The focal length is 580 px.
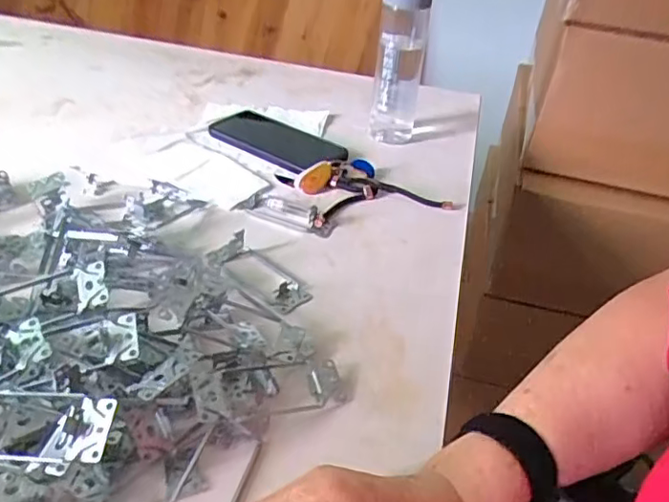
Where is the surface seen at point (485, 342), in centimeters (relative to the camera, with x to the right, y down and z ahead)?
(26.2, 15.9, 98.6)

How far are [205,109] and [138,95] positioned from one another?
0.309 feet

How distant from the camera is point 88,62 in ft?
2.744

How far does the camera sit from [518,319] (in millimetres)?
956

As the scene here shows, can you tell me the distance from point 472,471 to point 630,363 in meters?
0.117

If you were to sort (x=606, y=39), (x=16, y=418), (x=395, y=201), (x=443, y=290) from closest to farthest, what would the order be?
(x=16, y=418)
(x=443, y=290)
(x=395, y=201)
(x=606, y=39)

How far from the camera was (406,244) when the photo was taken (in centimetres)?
56.3

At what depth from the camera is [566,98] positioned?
77.2 cm

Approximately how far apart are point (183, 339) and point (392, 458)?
17.8cm

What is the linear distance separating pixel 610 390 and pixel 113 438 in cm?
29.0

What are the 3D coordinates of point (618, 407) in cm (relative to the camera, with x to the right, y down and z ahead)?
(16.5, 9.1, 32.8)

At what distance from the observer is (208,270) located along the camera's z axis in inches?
18.43

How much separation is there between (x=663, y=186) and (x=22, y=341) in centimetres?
81.4

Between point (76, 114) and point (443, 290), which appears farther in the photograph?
point (76, 114)

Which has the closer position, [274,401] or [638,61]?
[274,401]

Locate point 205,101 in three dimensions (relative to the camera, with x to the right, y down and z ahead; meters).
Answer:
(-0.172, -0.200, 0.790)

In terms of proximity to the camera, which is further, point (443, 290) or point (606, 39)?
point (606, 39)

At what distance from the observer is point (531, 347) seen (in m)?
0.971

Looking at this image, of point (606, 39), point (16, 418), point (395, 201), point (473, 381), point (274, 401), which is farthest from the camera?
point (473, 381)

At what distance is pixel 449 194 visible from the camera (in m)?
0.747

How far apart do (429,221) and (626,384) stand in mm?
294

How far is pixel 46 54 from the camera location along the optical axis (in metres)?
0.848

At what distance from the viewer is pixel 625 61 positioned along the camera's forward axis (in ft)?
2.334
